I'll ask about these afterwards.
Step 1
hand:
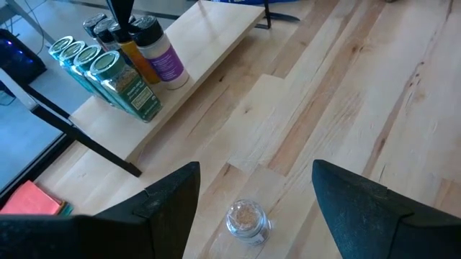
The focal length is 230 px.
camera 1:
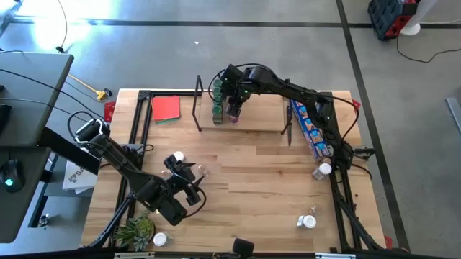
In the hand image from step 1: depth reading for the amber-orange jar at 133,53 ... 36 cm
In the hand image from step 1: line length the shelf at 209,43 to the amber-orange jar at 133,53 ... 15 cm
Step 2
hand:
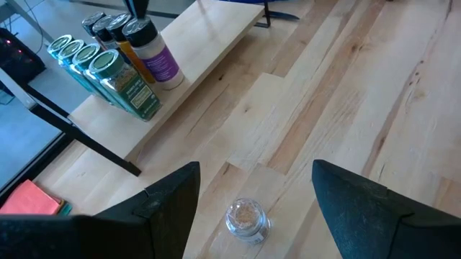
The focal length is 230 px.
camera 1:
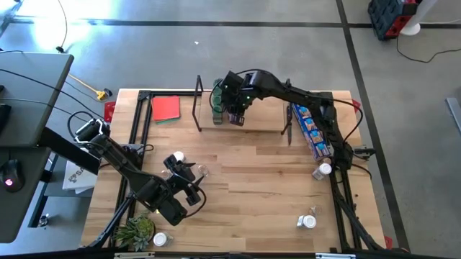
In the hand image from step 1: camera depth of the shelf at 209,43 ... 45 cm
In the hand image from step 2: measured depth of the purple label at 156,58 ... 35 cm
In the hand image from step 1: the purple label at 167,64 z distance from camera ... 37 cm
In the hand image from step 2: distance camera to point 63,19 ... 319 cm
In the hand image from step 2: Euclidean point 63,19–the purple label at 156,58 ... 389 cm
